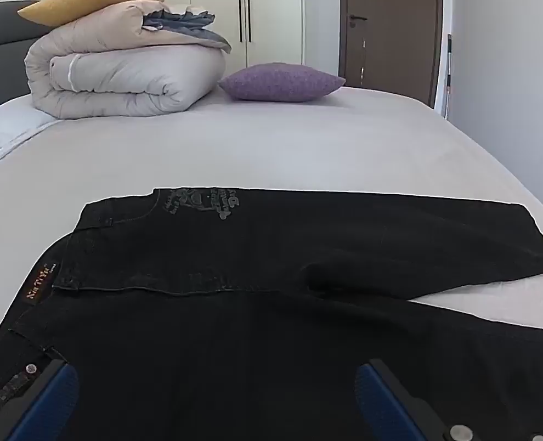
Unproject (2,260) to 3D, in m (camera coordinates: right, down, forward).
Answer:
(-0.384, 0.047, 0.371)

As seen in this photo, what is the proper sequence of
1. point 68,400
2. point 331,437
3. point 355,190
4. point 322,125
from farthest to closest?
point 322,125 → point 355,190 → point 331,437 → point 68,400

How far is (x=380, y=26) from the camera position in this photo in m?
2.668

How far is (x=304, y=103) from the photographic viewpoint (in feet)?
3.697

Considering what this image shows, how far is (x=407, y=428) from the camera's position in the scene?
0.074 metres

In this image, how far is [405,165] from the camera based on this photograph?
66.7cm

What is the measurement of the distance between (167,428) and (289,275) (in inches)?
7.54

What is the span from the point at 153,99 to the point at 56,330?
0.868 metres

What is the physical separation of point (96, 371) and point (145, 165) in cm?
48.6

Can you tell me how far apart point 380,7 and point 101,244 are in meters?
3.232

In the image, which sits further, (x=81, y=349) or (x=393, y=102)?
(x=393, y=102)

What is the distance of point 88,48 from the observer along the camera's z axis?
2.956 ft

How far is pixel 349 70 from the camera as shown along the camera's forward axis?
2.958 metres

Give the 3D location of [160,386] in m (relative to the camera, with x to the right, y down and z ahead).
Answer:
(-0.081, 0.125, 0.224)

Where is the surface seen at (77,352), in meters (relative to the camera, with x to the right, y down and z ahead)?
(-0.167, 0.113, 0.241)

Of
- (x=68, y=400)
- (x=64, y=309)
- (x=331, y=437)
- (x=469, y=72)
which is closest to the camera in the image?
(x=68, y=400)

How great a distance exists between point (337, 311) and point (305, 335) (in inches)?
1.60

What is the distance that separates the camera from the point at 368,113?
105.9 cm

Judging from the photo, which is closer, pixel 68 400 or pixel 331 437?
pixel 68 400

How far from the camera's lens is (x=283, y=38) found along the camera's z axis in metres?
2.335

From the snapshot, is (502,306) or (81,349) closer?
(81,349)

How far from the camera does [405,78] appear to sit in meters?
2.902

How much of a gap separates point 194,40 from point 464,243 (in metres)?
1.101
